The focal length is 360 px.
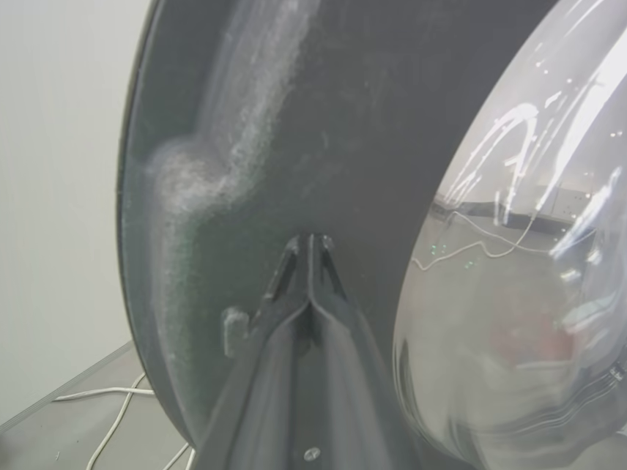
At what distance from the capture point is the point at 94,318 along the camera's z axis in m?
0.73

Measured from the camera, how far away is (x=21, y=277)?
589mm

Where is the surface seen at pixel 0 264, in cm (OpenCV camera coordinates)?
(-48.5, 4.6, 55.5)

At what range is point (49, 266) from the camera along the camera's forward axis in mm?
619

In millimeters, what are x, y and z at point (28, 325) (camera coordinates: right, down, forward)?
(-496, 158, 629)

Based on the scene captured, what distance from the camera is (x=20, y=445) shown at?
674 millimetres

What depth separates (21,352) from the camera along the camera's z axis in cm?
63.6

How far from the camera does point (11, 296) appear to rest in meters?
0.59

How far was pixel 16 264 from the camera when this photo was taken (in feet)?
1.88

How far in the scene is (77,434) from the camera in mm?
702

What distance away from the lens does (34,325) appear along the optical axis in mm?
637

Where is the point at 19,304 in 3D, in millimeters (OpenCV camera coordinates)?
(-492, 117, 604)
